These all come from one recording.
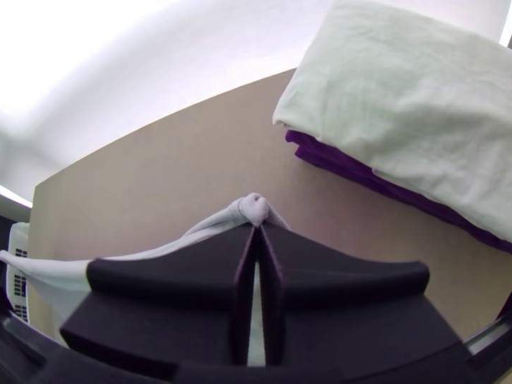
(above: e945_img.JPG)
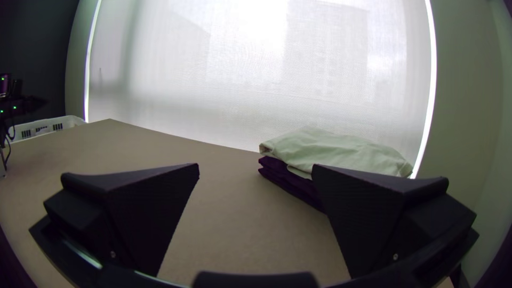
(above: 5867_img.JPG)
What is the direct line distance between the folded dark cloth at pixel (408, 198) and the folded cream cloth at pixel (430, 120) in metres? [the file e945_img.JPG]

0.082

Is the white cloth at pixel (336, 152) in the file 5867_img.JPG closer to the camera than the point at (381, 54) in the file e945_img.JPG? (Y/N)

N

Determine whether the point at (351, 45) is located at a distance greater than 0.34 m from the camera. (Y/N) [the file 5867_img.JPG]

Y

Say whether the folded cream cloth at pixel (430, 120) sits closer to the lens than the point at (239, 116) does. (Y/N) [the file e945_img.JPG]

Y

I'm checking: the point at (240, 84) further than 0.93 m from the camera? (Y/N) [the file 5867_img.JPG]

N

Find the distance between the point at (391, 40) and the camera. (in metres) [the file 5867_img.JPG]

0.484

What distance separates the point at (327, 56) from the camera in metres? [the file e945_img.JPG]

0.181

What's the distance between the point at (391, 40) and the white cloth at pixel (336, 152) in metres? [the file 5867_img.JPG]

0.526

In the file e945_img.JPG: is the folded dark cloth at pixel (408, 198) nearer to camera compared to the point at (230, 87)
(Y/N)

Y

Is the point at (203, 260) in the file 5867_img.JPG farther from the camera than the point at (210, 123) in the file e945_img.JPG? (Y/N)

N

